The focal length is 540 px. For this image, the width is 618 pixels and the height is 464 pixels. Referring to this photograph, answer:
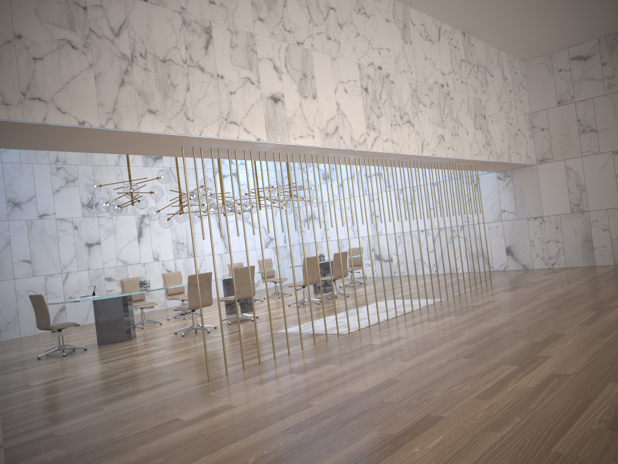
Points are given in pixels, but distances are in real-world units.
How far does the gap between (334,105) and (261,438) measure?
183 inches

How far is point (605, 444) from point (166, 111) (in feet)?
14.4

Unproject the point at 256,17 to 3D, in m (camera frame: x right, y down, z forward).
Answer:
(-0.60, -2.47, 6.18)

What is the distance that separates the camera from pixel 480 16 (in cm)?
969

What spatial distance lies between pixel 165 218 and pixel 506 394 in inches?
324

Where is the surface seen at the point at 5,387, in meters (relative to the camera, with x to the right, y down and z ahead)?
(-3.66, 1.87, 6.45)

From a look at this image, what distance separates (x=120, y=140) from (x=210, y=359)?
2.97m

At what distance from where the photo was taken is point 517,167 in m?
13.0

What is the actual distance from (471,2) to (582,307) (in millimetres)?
5313

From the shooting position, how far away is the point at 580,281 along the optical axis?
989cm

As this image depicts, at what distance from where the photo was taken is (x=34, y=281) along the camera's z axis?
38.4ft

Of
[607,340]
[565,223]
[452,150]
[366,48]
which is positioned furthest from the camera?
[565,223]

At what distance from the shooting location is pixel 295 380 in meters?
5.19

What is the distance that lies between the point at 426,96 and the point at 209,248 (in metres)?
8.37

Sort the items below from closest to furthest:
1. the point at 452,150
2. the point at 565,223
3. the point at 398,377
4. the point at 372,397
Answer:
the point at 372,397 < the point at 398,377 < the point at 452,150 < the point at 565,223

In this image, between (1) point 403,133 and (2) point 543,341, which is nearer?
(2) point 543,341

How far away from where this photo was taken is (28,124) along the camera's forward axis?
13.9ft

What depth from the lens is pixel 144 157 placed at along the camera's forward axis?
14.0 m

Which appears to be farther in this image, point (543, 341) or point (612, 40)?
point (612, 40)

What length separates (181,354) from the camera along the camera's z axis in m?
7.26

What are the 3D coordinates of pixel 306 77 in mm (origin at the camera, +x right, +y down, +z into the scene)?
(-27, -1950, 6744)

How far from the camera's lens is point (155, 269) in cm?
1393

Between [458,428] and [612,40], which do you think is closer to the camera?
[458,428]
